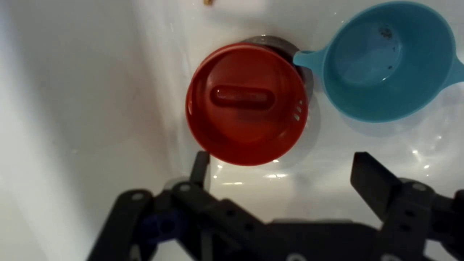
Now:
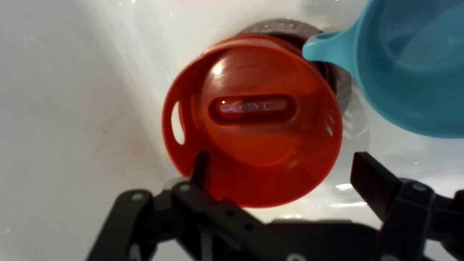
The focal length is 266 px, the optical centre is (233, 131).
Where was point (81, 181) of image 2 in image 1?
[112, 132]
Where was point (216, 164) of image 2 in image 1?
[210, 136]
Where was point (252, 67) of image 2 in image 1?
[249, 66]
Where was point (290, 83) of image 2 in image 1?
[273, 82]
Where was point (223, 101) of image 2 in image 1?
[222, 89]
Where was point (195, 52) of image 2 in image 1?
[206, 48]
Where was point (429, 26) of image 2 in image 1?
[362, 58]
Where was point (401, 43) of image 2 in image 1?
[346, 66]
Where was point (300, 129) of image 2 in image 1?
[275, 116]
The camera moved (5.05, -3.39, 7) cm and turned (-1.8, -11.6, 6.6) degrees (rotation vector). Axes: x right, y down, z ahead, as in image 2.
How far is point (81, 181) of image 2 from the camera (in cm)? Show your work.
Same point in image 1: (112, 132)
Lens distortion: small
With the camera's turn undone = (112, 132) rotated by (1.8, 11.6, -6.6) degrees = (173, 134)
Disparity in x = 173 - 81 = 92 px
Pixels from centre = 173 - 233 = -60 px
Depth = (focal length × move right - pixels from centre × move ahead) / disparity = (266 × 5.05 - (-60) × 7) / 92 = (1343.3 - (-420)) / 92 = 1763.3 / 92 = 19.2 cm
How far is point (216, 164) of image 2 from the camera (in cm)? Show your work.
Same point in image 1: (210, 136)
Lens distortion: small
With the camera's turn undone = (210, 136) rotated by (1.8, 11.6, -6.6) degrees = (264, 127)
Disparity in x = 264 - 216 = 48 px
Pixels from centre = 264 - 233 = 31 px
Depth = (focal length × move right - pixels from centre × move ahead) / disparity = (266 × 5.05 - 31 × 7) / 48 = (1343.3 - 217) / 48 = 1126.3 / 48 = 23.5 cm
